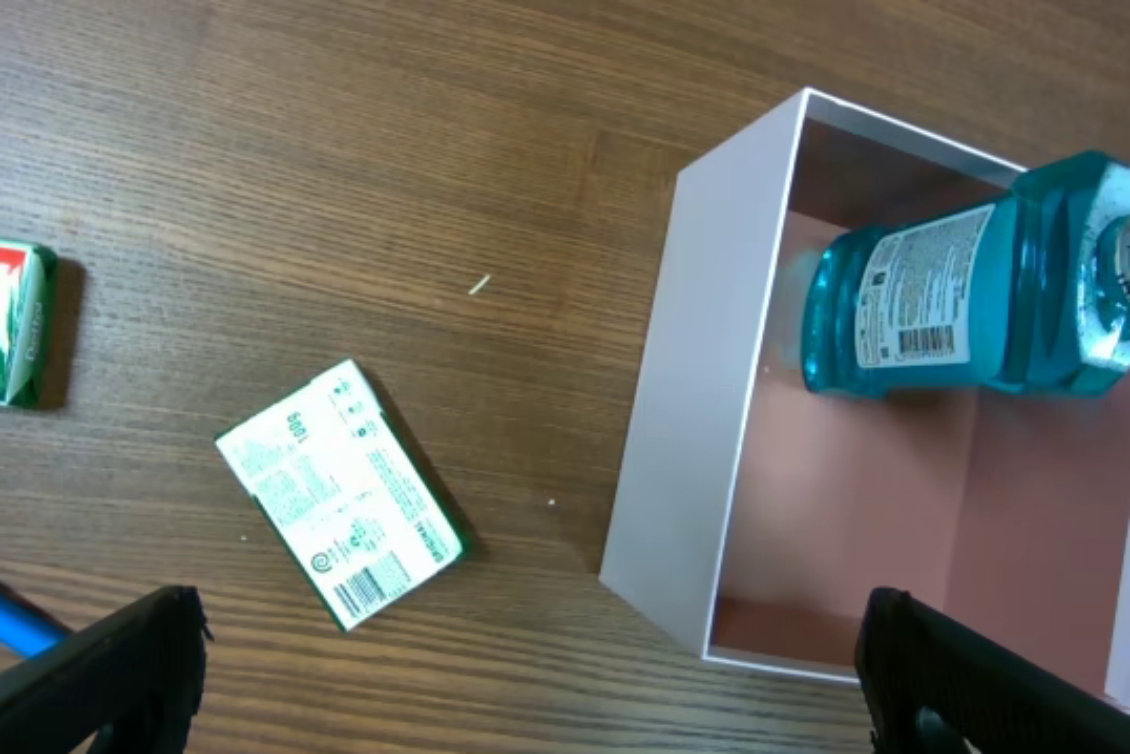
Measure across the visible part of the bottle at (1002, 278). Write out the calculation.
Real size ≈ 6.7 cm
Edges: (1002, 195), (1003, 390)
Apparent size = sqrt((1003 - 1002)^2 + (390 - 195)^2) = 195 px
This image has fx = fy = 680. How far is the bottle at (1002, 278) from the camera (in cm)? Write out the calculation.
Distance = focal length * real size / apparent size = 680 * 6.7 / 195 = 23.4 cm
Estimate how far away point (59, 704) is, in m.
0.068
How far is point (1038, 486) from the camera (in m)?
0.310
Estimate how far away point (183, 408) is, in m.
0.261
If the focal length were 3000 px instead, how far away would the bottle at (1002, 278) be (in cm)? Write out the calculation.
Distance = focal length * real size / apparent size = 3000 * 6.7 / 195 = 103.1 cm
